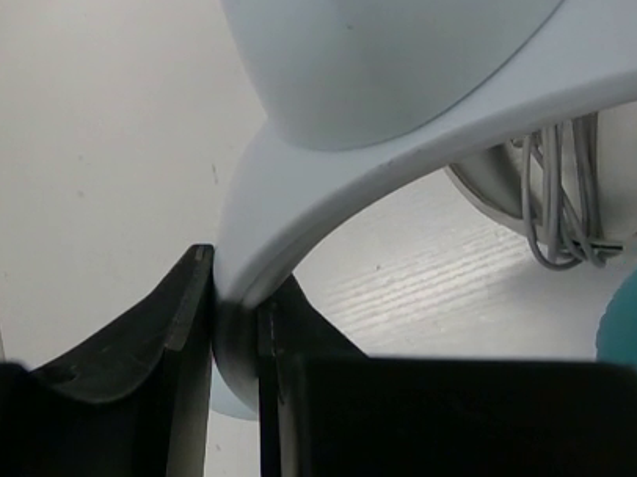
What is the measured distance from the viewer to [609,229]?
34.6 centimetres

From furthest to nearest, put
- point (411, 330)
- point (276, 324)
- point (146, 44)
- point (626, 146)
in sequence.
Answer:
point (146, 44)
point (411, 330)
point (626, 146)
point (276, 324)

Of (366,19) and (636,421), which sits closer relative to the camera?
(636,421)

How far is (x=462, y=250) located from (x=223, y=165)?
19.3 cm

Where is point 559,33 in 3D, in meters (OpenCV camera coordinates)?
(0.028, -0.024, 0.074)

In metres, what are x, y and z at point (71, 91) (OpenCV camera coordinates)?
(-0.233, -0.138, 0.554)

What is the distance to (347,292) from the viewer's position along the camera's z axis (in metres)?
0.43

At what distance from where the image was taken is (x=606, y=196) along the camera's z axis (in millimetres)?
351

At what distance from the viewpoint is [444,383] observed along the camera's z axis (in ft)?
0.12

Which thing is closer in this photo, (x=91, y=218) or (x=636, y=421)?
(x=636, y=421)

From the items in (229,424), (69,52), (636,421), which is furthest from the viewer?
(69,52)

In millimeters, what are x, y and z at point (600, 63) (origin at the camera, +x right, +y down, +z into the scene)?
(31, -20, 70)

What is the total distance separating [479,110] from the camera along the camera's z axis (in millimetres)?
77

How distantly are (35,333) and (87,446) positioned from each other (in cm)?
58.8

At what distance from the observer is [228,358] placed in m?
0.12

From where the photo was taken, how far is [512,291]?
0.38m

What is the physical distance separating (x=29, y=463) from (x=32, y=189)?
60.2 centimetres

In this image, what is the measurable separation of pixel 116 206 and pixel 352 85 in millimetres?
481

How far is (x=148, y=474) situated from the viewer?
6.4 centimetres

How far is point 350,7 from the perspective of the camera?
0.242 ft

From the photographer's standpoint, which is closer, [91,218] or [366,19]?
[366,19]

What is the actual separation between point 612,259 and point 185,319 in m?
0.31

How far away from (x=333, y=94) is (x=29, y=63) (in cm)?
60.0
